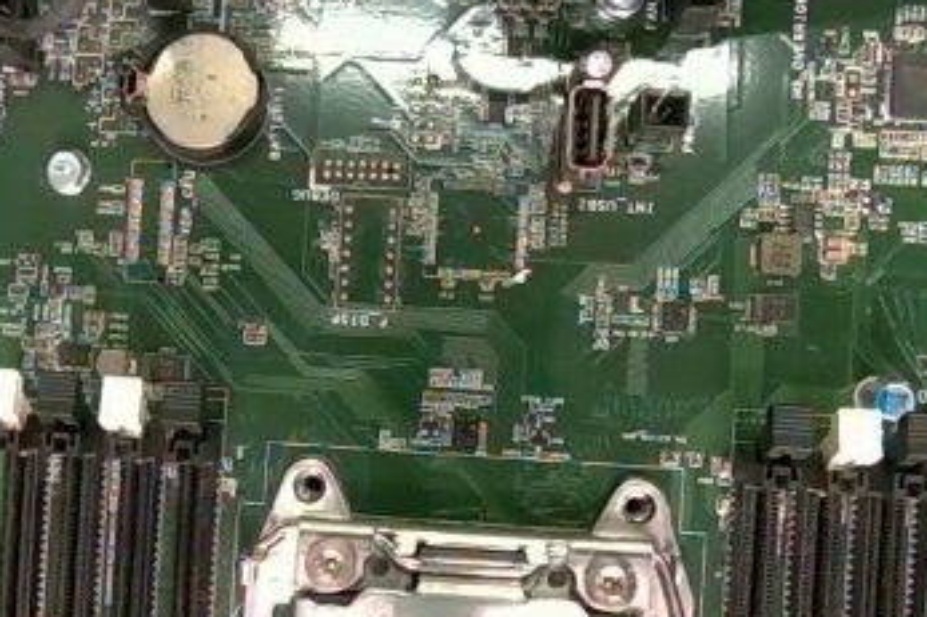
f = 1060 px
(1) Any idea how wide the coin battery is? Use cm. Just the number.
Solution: 2.1
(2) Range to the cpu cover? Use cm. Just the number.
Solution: 17.5
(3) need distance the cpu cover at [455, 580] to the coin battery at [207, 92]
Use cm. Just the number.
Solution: 9.2
